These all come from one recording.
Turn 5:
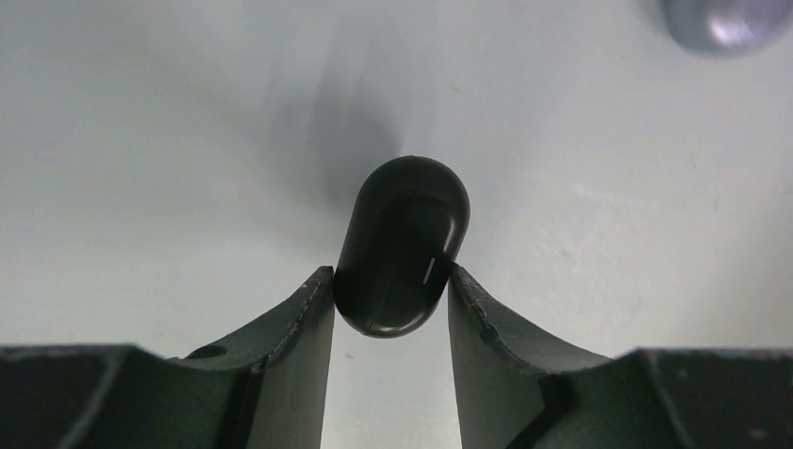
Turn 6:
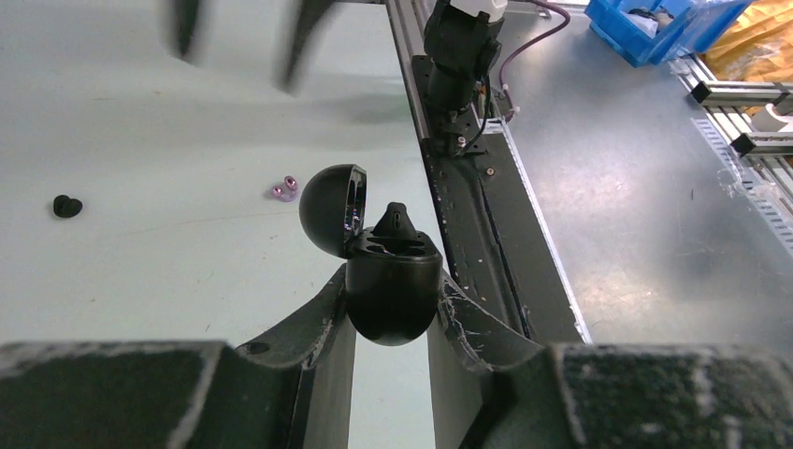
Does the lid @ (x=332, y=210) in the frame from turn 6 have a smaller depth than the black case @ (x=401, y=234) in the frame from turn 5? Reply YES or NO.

YES.

